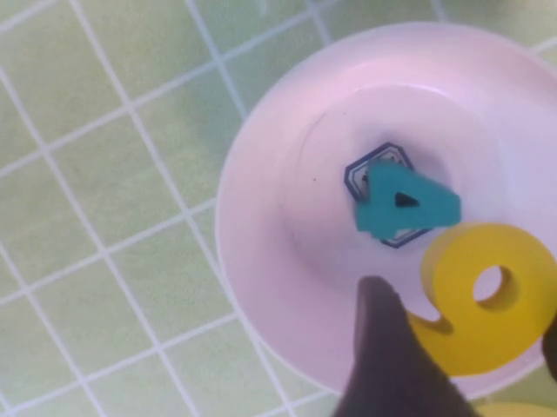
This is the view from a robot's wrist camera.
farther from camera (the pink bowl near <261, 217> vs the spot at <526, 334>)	the pink bowl near <261, 217>
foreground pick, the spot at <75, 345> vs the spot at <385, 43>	the spot at <385, 43>
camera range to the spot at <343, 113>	7.8 in
